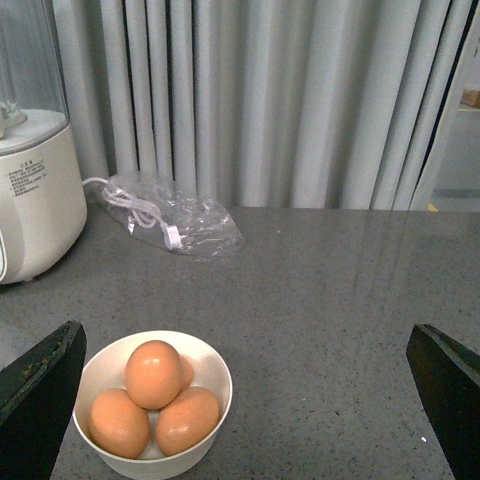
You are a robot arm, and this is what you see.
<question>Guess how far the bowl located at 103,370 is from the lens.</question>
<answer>Roughly 0.324 m from the viewpoint.</answer>
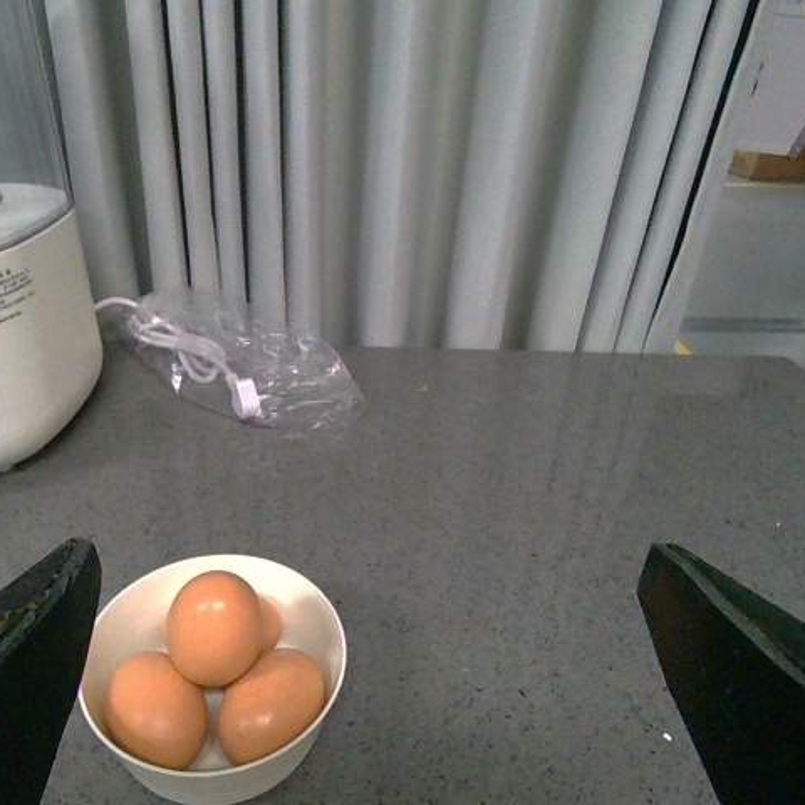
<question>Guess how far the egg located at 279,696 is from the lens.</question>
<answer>Roughly 0.281 m from the viewpoint.</answer>
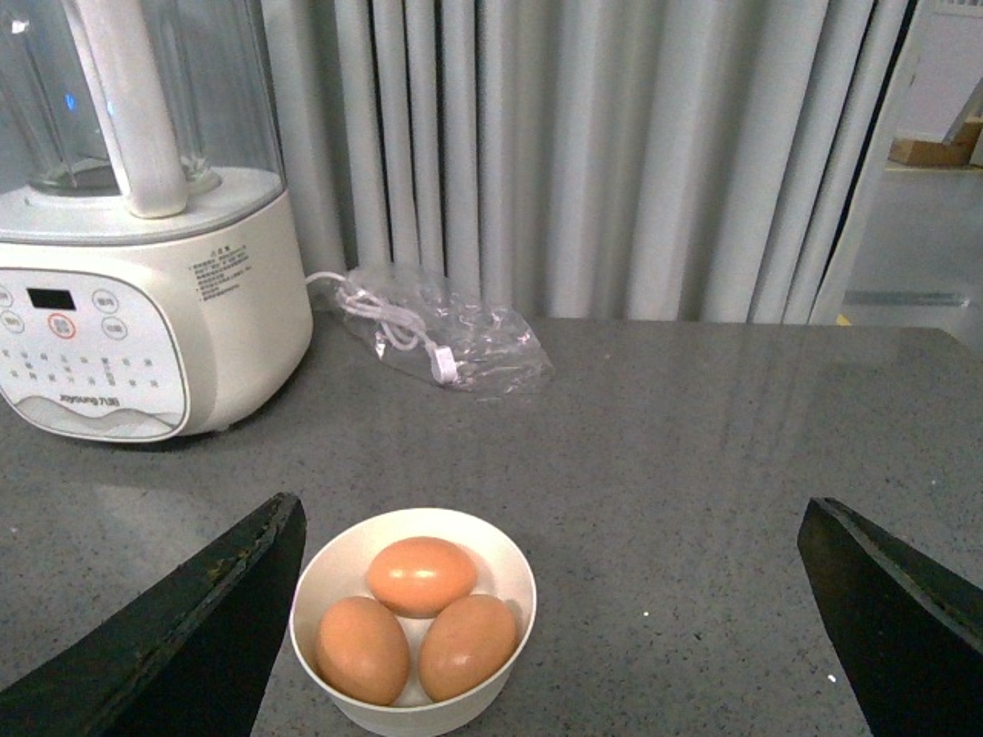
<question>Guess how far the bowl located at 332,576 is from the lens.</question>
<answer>Roughly 0.319 m from the viewpoint.</answer>
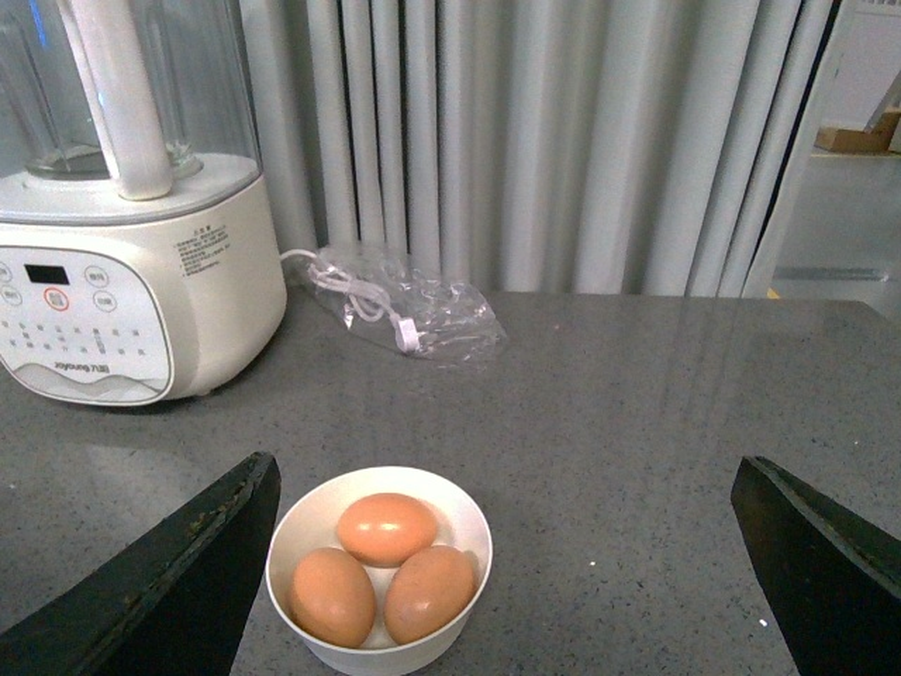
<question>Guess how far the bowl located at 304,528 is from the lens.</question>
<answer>Roughly 0.319 m from the viewpoint.</answer>
